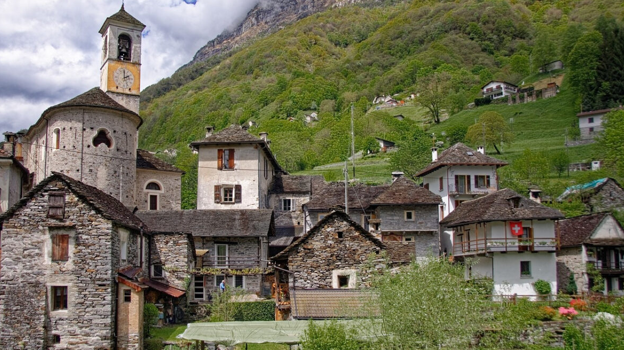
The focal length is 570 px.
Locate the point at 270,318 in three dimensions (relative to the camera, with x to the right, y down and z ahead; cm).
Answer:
(-232, 810, 3226)

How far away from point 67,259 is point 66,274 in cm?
68

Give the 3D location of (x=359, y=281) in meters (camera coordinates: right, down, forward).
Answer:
(2.21, 5.01, 26.93)

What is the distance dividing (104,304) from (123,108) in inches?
839

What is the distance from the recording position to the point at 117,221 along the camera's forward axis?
27.1m

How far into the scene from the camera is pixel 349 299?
2344cm

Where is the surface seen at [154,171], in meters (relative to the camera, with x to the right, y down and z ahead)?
(-13.36, -0.34, 48.64)

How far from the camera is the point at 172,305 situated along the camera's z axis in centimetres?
3193

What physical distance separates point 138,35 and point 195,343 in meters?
38.3

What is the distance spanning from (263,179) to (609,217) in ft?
129

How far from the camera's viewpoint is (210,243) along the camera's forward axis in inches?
1457

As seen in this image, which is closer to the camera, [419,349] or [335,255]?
[419,349]

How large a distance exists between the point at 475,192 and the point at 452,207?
238cm

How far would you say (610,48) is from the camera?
6943mm

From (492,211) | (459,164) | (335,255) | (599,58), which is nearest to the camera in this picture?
(599,58)

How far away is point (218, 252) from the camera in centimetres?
3699

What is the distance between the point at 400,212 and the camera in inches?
1633

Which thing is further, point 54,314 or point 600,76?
point 54,314

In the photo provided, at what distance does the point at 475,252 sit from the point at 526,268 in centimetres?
327

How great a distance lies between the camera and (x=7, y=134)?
41.4 meters

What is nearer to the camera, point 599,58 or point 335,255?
point 599,58

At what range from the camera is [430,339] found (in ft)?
52.2

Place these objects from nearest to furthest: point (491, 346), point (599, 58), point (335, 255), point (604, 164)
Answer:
point (599, 58), point (604, 164), point (491, 346), point (335, 255)
